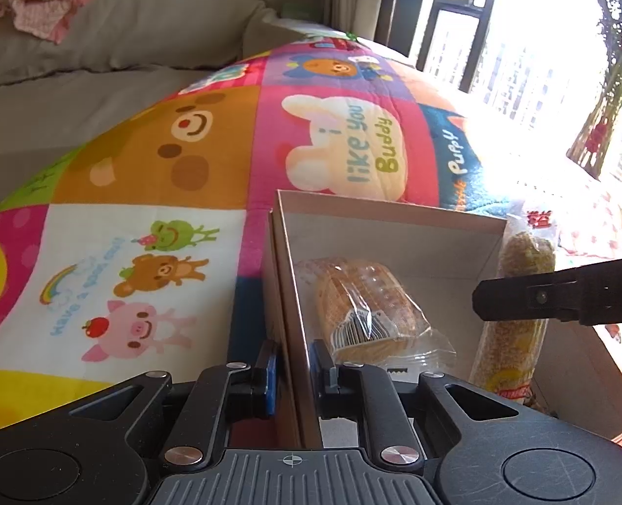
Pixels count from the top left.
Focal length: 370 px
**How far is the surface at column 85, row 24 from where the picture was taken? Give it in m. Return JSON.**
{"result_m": 0.848}

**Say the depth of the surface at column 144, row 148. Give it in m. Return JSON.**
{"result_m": 0.324}

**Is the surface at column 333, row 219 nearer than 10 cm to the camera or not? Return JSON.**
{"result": false}

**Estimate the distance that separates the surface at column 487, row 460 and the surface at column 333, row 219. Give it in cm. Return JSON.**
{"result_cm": 19.3}

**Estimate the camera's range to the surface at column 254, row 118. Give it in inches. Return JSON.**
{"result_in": 14.1}

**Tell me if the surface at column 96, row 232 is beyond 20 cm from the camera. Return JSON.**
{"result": true}

